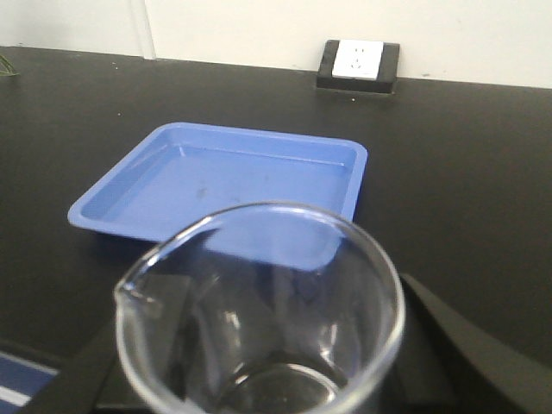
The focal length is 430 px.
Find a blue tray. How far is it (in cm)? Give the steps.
Pixel: (191, 172)
Opposite edges: (87, 191), (367, 158)
Apparent size = √((367 - 87)² + (191 - 158)²) = 282 px
Real size ≈ 36.4 cm
Distance from the camera = focal length × real size / apparent size = 430 × 36.4 / 282 = 55.5 cm
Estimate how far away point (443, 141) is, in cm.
66.7
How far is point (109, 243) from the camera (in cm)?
49.4
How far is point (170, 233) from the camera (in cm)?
47.8
